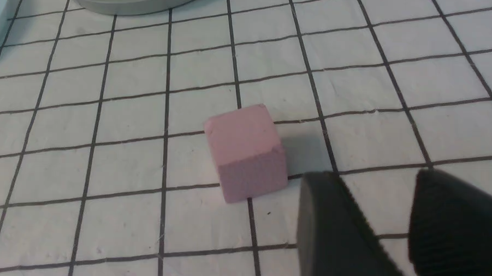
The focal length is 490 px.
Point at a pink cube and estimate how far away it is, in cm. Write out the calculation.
Pixel: (247, 151)
Edges: (235, 110), (259, 194)
Size in pixels = sqrt((259 - 235)^2 + (194 - 110)^2) = 87 px
Physical size: about 4.7 cm
Distance from the camera = focal length * physical size / size in pixels = 490 * 4.7 / 87 = 26.5 cm
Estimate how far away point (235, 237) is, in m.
0.255
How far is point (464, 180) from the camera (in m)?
0.253
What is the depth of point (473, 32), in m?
0.324
